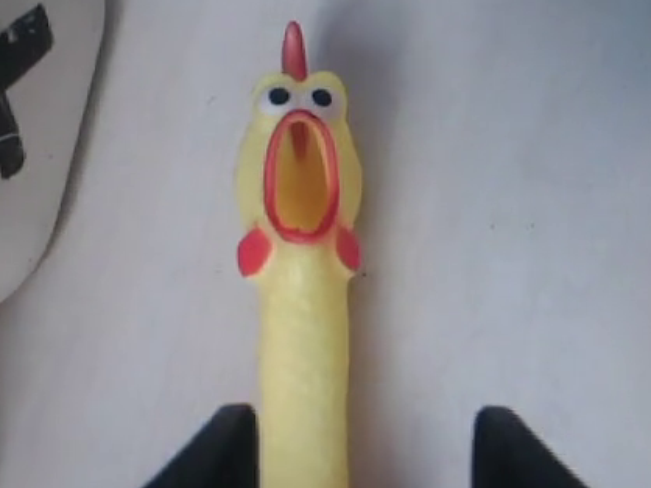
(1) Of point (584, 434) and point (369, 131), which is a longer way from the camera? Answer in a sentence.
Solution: Point (369, 131) is deeper.
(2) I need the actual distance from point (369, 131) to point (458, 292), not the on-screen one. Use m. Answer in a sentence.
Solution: They're about 0.060 metres apart.
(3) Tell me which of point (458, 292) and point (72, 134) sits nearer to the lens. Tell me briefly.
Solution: Point (458, 292), I think.
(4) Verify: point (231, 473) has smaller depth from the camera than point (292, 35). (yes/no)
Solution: Yes
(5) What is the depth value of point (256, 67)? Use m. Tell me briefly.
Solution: 0.267 metres.
